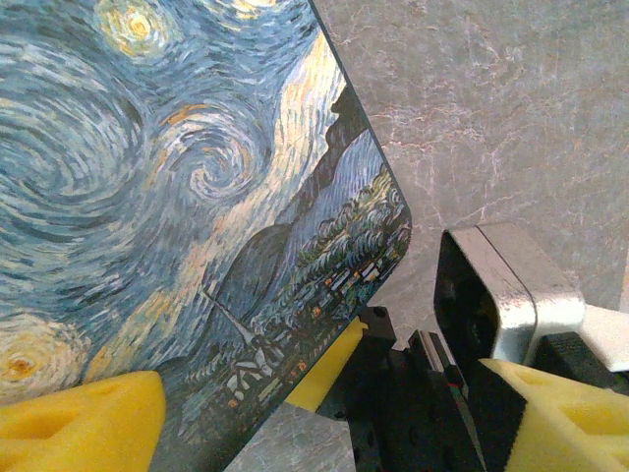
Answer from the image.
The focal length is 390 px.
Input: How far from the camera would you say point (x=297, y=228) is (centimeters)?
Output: approximately 11.2 centimeters
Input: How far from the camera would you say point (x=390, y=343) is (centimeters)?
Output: approximately 16.3 centimeters
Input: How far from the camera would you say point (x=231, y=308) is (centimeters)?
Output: approximately 10.5 centimeters
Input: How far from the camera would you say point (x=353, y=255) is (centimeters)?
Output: approximately 12.5 centimeters
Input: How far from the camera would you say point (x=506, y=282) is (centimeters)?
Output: approximately 10.1 centimeters
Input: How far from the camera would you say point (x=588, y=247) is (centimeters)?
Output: approximately 43.4 centimeters
